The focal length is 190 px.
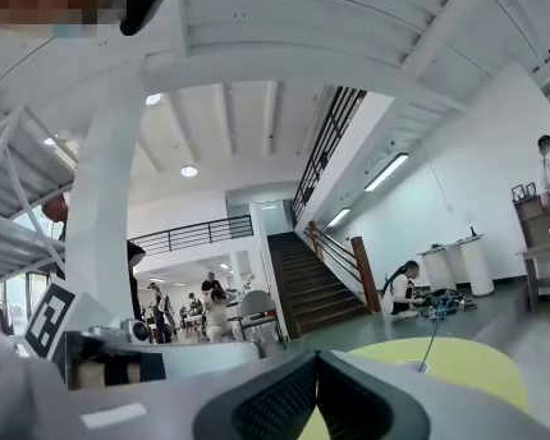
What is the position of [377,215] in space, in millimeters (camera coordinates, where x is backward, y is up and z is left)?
(-3931, 163, -2290)

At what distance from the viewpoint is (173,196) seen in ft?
22.93

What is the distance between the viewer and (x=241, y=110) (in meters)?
5.90

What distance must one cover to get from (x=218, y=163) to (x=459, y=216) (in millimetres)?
7685

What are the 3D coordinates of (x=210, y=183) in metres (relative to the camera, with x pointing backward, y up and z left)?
(-7.297, 1.366, 2.396)

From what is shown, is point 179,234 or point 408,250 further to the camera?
point 179,234

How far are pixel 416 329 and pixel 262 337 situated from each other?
2056 mm

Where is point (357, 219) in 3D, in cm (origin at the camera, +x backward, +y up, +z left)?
(-483.4, 6.6, -218.3)

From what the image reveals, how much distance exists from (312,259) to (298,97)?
15.786 ft

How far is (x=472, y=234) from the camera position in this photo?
5.231ft

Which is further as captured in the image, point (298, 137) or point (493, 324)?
point (298, 137)

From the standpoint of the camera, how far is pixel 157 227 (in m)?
6.55

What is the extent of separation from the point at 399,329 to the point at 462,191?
2109 millimetres

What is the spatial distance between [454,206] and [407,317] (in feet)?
5.89

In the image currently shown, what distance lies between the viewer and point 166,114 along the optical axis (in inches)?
204.68

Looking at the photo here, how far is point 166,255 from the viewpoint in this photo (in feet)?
19.90

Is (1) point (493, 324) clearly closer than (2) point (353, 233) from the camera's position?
Yes

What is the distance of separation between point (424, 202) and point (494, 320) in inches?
90.92

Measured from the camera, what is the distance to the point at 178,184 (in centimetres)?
714.9

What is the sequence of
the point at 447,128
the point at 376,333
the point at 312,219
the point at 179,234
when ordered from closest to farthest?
the point at 376,333 < the point at 447,128 < the point at 312,219 < the point at 179,234

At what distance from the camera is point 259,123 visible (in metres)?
6.50

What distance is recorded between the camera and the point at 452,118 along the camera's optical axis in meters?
1.89

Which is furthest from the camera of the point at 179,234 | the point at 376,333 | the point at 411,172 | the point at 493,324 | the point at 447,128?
the point at 179,234
